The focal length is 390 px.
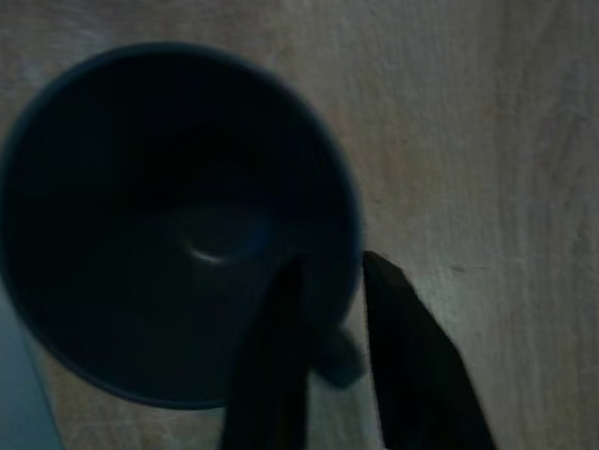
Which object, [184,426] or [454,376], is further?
[184,426]

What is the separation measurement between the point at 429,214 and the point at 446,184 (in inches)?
0.59

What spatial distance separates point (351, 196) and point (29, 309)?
0.367 feet

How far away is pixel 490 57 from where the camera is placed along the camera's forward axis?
167 millimetres

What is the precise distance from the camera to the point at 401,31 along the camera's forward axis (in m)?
0.157

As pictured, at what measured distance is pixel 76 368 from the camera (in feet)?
0.306

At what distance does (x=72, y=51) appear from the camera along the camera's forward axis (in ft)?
0.494

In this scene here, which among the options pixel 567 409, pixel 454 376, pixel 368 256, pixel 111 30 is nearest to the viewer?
pixel 454 376

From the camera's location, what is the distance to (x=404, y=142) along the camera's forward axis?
0.547 feet

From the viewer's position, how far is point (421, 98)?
165mm

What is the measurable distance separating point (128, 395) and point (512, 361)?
0.179 metres

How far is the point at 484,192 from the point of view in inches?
6.96

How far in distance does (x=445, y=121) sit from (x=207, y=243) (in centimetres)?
11.4

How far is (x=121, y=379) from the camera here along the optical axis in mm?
95

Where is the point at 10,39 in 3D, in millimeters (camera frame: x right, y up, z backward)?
(-113, 72, -151)

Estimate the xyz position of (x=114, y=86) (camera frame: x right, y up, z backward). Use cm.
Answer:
(-4.4, 3.3, -9.2)

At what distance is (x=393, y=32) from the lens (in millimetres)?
156

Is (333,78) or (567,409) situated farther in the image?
(567,409)

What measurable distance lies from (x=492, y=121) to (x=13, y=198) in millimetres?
177

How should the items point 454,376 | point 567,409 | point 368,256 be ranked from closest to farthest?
point 454,376, point 368,256, point 567,409

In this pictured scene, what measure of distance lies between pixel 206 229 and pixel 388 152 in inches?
3.25

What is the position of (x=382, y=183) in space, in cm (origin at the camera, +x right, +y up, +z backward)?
(3.6, 1.8, -16.8)

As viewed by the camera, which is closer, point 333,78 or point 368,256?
point 368,256
